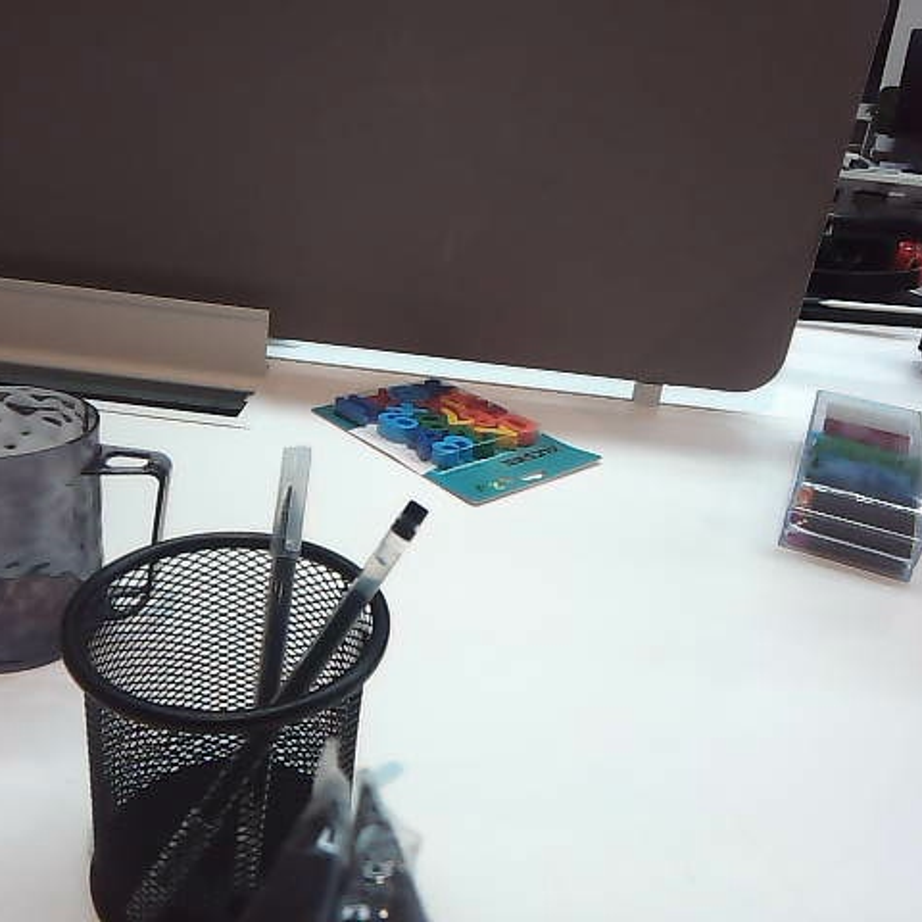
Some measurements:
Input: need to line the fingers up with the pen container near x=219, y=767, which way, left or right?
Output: left
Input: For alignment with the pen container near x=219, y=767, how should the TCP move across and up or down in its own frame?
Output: 4.7 centimetres to the left, 10.4 centimetres down
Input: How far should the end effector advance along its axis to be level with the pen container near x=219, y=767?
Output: approximately 8.7 centimetres
